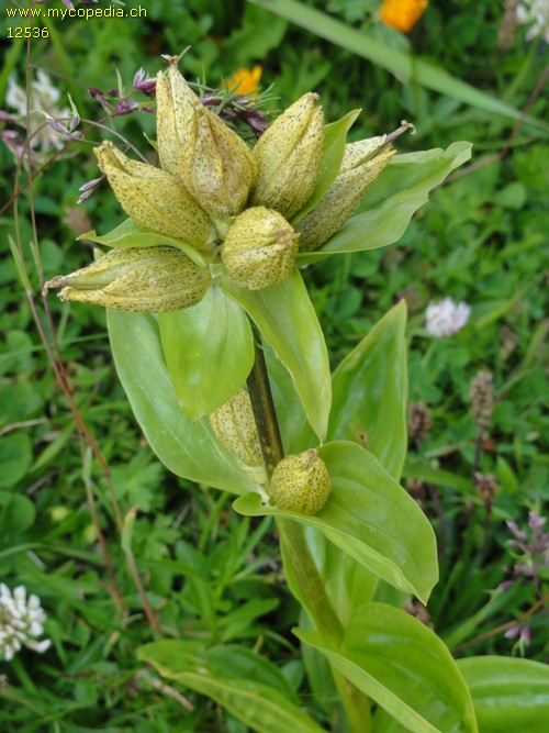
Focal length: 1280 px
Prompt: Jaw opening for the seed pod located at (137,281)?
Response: approximately 1.2 cm

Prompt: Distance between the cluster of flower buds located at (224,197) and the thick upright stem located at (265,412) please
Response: approximately 5.9 cm

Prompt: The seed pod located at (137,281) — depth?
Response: approximately 25.2 cm

